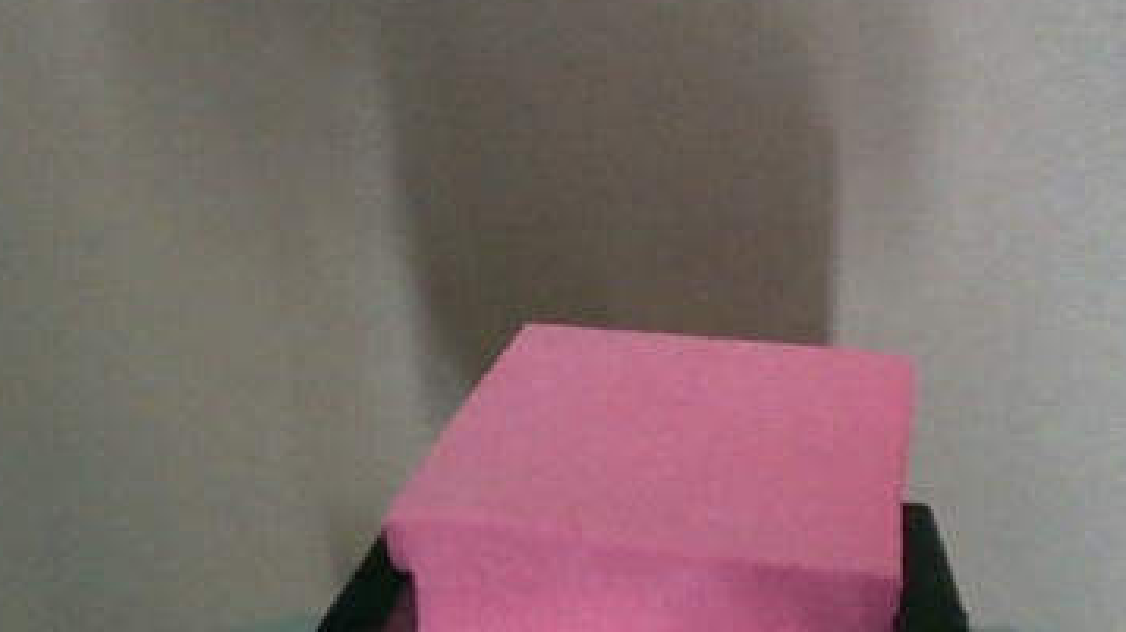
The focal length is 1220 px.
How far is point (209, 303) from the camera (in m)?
0.244
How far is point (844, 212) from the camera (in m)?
0.220
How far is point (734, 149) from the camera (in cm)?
22.1
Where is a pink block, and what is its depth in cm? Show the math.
Position in the image: (646, 536)
Opposite edges: (420, 603), (892, 617)
Size in pixels = √((892 - 420)² + (617 - 603)²) = 472 px
Real size ≈ 5.2 cm
Depth = focal length × real size / size in pixels = 1220 × 5.2 / 472 = 13.4 cm
